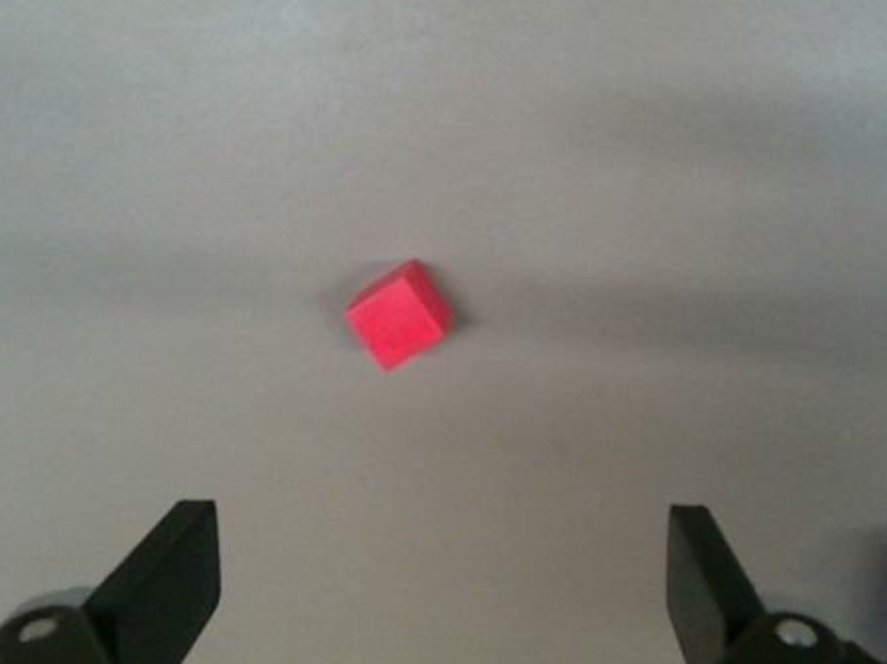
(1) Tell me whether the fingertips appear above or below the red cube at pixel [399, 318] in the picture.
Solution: below
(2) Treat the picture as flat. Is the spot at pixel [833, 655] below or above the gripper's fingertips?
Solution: below
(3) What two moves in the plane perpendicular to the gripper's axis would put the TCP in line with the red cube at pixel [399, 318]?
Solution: left by 3.3 centimeters, up by 2.1 centimeters
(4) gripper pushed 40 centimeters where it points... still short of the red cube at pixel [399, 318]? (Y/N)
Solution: N
